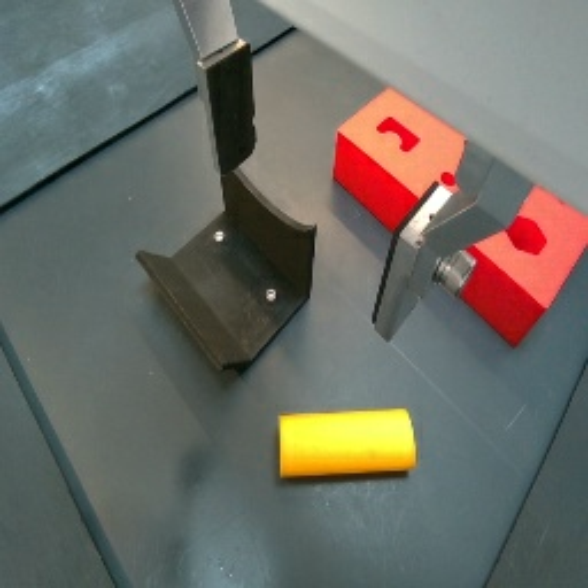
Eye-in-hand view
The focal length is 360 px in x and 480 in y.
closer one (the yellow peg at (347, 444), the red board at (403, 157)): The yellow peg.
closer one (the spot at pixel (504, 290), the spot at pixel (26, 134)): The spot at pixel (504, 290).
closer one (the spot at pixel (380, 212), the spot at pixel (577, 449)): The spot at pixel (577, 449).
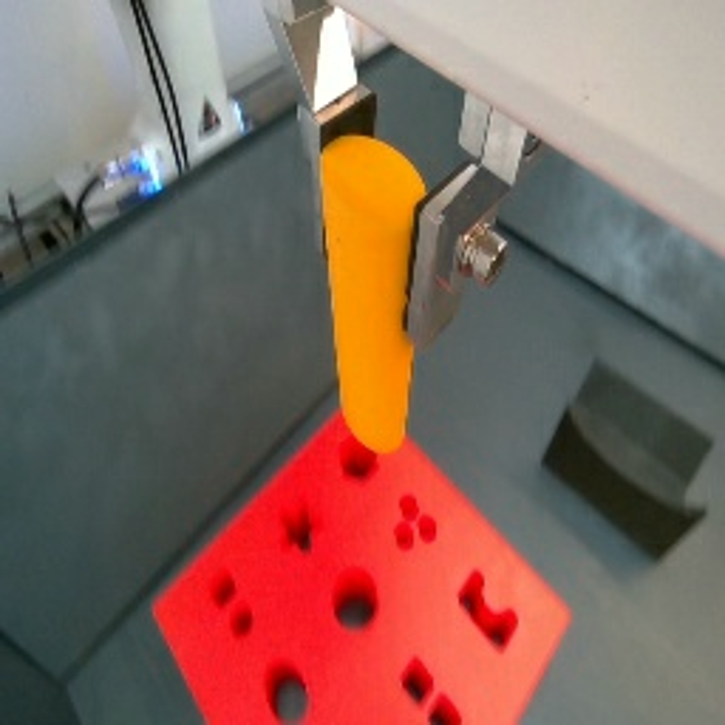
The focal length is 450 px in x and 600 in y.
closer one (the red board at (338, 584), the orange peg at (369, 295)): The orange peg.
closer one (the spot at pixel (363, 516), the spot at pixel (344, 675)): The spot at pixel (344, 675).
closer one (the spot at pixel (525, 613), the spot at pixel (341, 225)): The spot at pixel (341, 225).
